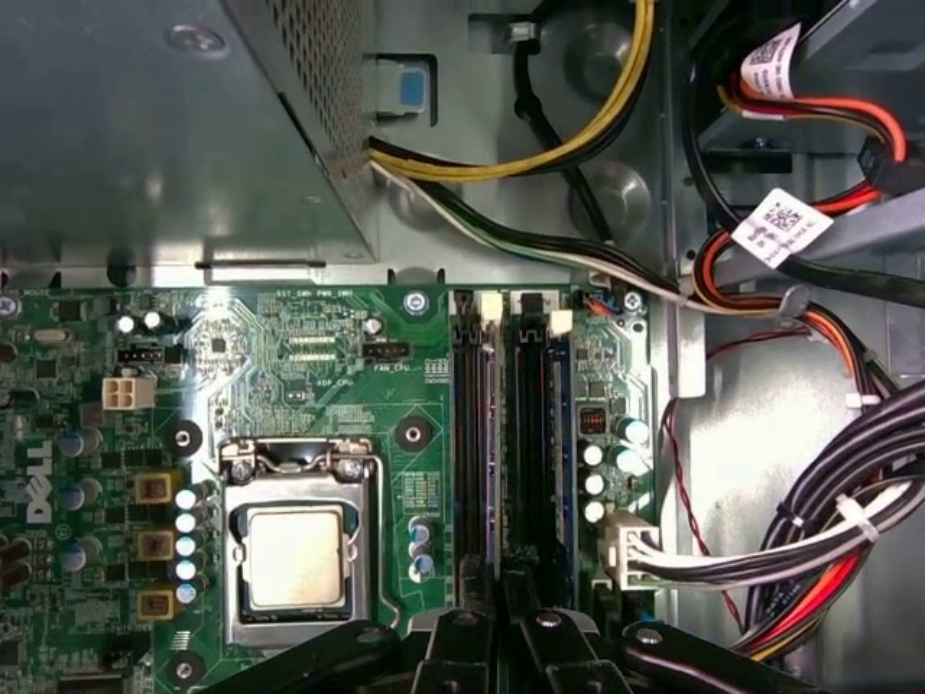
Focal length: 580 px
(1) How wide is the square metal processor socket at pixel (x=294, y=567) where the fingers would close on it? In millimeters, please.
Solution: 31 mm
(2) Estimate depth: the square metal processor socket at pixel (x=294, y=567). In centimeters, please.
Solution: 18.2 cm
